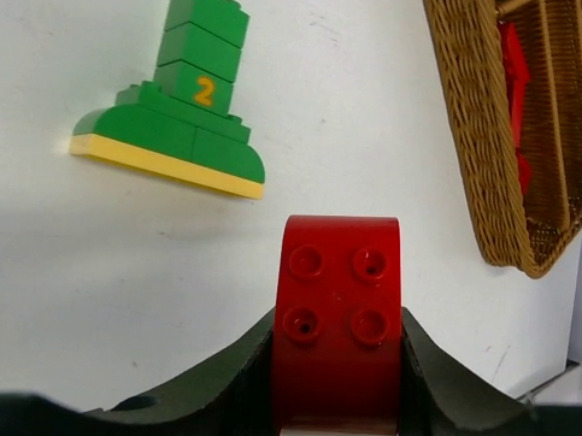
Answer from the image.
width (the red lego at (335, 367)) ... 31mm
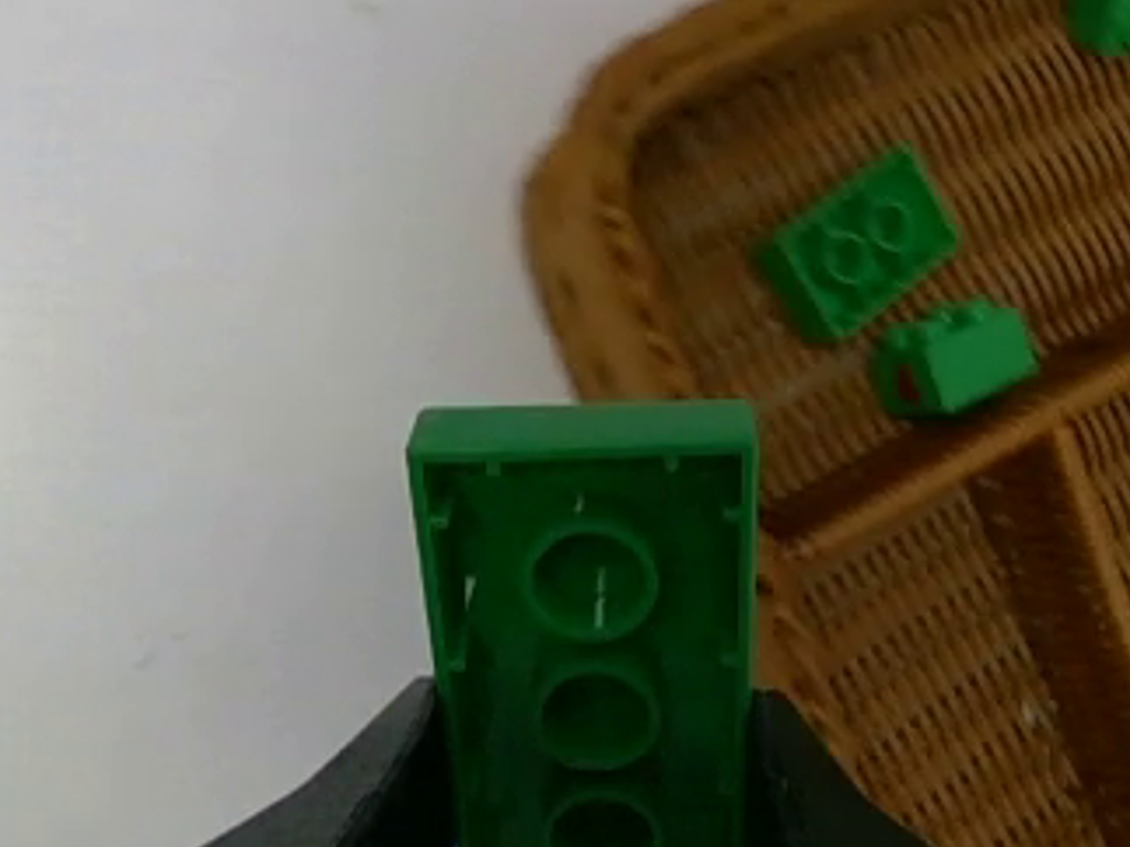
width (the small green brick at (935, 365)) ... 27mm
